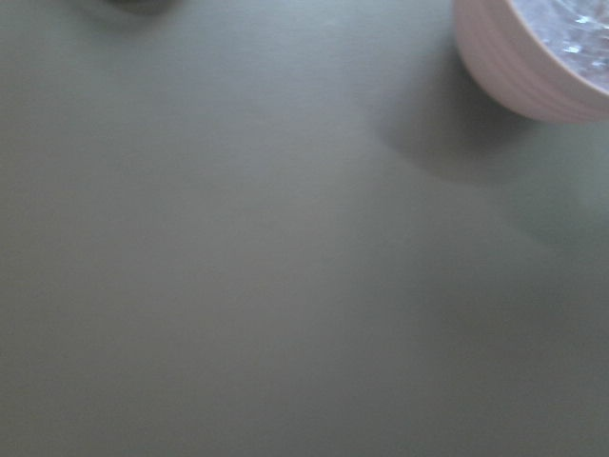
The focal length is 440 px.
A string stretched from the surface at <309, 176> to the surface at <400, 88> would measure 0.105 m.
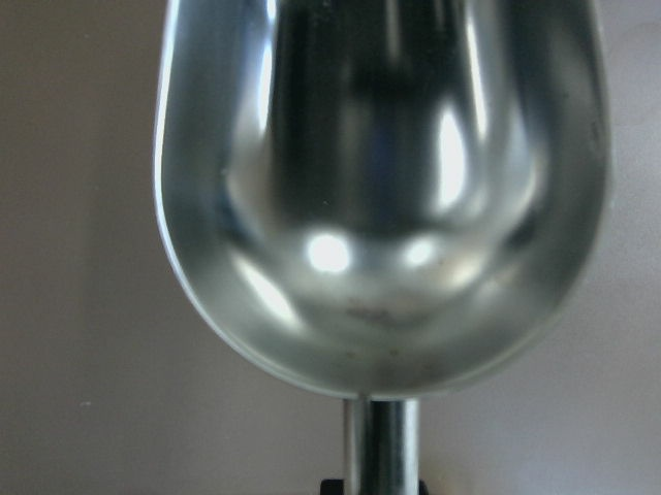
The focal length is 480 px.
A string stretched from the surface at <600, 415> to the surface at <463, 86> would measure 0.337 m.
